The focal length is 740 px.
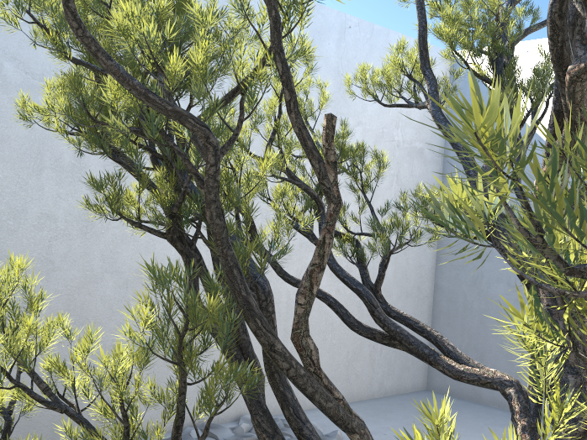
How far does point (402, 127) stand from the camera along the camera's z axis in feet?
18.4

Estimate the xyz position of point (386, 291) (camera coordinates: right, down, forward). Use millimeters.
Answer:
(705, 545, 5585)

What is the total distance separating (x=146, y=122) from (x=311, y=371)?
1.39 ft

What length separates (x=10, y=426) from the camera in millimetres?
1336

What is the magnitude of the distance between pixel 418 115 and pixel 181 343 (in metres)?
4.97

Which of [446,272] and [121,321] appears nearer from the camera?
[121,321]

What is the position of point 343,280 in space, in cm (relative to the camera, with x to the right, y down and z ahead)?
(13, 16, 190)

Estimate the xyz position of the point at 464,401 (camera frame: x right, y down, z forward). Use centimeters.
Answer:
(131, 140, 560)

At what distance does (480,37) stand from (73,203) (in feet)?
8.34

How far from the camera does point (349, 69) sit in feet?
17.2

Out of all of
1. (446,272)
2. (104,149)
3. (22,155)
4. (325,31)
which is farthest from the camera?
(446,272)

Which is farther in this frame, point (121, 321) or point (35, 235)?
point (121, 321)

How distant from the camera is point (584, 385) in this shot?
1.71 metres

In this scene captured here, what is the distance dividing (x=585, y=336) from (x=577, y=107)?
0.67 metres

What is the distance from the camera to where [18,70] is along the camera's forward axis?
12.3ft

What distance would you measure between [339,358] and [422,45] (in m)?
3.61

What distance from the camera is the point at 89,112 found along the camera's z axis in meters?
1.33

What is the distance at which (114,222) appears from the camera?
4.10m

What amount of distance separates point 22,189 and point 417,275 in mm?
3145

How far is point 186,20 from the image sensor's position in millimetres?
1362

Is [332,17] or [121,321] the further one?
[332,17]

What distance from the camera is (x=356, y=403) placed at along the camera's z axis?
5356 millimetres

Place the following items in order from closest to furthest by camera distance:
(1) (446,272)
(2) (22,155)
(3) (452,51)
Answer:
(3) (452,51) < (2) (22,155) < (1) (446,272)
